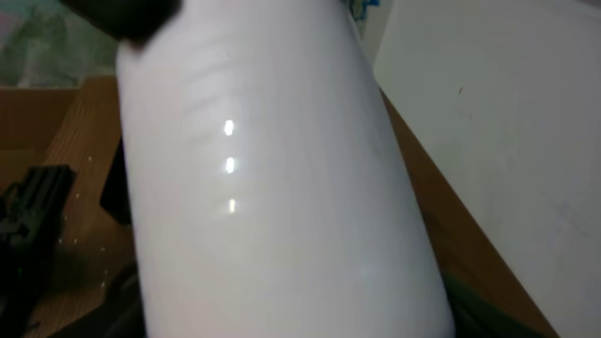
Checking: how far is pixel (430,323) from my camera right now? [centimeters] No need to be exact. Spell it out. six centimetres
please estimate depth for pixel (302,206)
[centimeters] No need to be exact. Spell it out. six centimetres
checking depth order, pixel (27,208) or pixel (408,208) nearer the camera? pixel (408,208)
